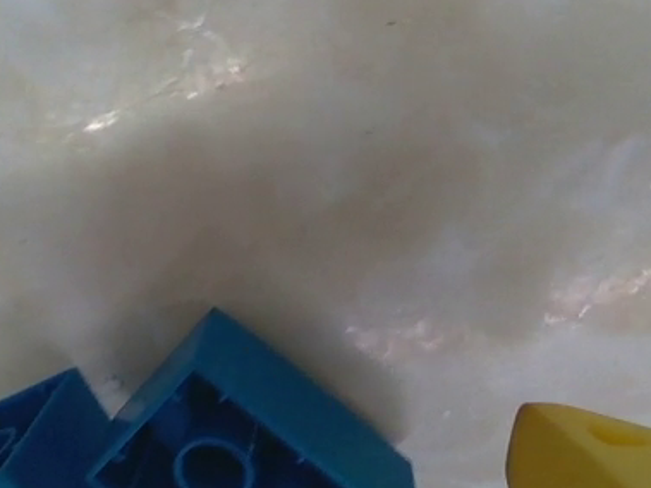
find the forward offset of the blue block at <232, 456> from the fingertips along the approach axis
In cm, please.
It's 1.4 centimetres.
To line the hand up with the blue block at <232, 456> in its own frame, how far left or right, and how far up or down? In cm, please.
You'd move 0.2 centimetres left and 2.0 centimetres down.
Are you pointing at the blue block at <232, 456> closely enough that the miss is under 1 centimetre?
no
